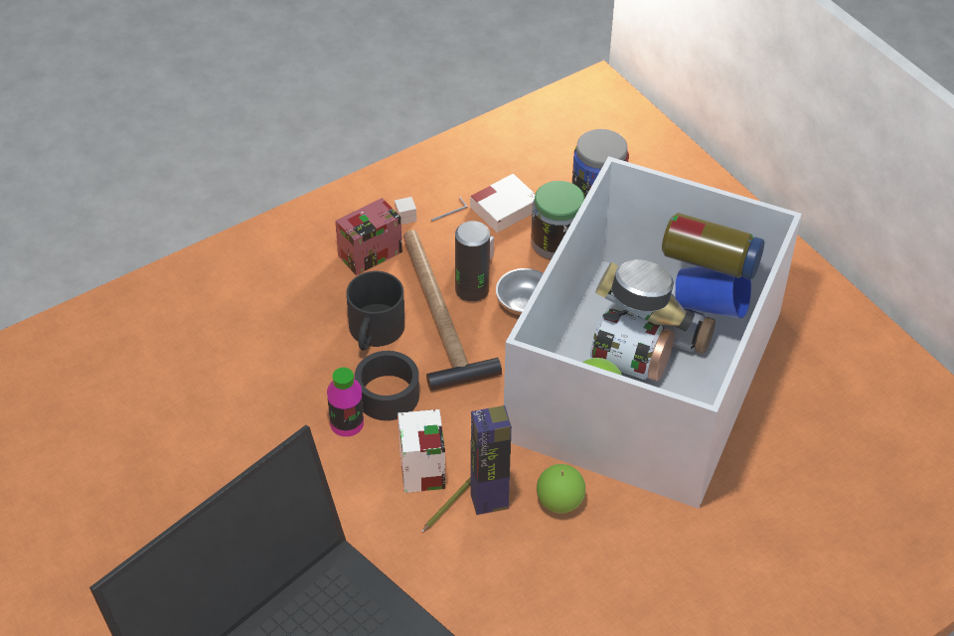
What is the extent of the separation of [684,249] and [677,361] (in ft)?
0.65

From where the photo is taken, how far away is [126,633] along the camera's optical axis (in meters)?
2.05

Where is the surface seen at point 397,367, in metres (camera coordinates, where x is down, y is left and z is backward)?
(0.073, 0.118, -2.465)

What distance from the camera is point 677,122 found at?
289.5 cm

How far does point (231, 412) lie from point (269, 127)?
1746 mm

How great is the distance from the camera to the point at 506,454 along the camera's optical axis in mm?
2229

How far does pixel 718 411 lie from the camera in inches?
86.01

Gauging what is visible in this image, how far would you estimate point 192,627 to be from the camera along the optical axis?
2126mm

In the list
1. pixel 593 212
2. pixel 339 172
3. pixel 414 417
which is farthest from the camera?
pixel 339 172

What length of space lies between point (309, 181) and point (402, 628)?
1928 mm

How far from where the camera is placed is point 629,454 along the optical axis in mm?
2307

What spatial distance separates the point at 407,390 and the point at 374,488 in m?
0.15

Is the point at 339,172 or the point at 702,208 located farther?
the point at 339,172

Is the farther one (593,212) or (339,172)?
(339,172)

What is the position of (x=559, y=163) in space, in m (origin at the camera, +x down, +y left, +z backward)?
(-0.261, -0.140, -2.793)

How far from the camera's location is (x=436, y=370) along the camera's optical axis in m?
2.49

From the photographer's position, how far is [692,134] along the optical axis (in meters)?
2.87
